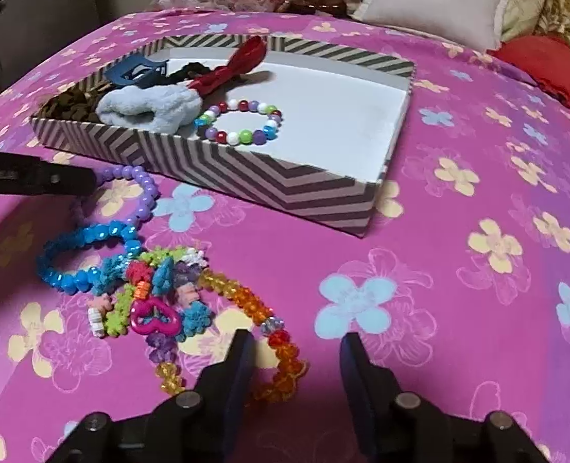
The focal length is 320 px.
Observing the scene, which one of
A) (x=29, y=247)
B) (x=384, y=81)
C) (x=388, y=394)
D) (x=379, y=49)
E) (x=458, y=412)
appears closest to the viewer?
(x=388, y=394)

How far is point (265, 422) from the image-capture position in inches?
4.13

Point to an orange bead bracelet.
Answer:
(279, 367)

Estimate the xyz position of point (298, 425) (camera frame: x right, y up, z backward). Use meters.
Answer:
(0.005, -0.074, -0.104)

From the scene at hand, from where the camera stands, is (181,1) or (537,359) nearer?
(537,359)

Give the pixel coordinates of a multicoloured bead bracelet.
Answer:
(238,120)

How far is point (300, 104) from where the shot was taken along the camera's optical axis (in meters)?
0.263

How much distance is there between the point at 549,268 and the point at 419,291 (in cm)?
10.6

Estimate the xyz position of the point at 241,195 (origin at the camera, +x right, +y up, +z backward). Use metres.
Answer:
(-0.025, 0.021, -0.181)

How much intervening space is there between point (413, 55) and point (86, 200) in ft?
1.517

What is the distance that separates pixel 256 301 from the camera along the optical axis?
13.4 cm

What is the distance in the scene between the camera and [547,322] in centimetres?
12.6

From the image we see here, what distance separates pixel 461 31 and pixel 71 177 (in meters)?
0.886

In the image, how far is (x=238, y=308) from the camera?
13.8 centimetres

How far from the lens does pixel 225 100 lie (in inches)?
10.76

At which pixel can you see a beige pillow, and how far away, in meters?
(436, 5), 0.615 meters

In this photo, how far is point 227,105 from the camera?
0.833ft

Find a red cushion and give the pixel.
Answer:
[558, 66]

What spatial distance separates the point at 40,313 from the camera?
0.436 ft

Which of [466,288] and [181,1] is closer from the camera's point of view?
[466,288]

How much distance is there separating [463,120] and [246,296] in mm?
277
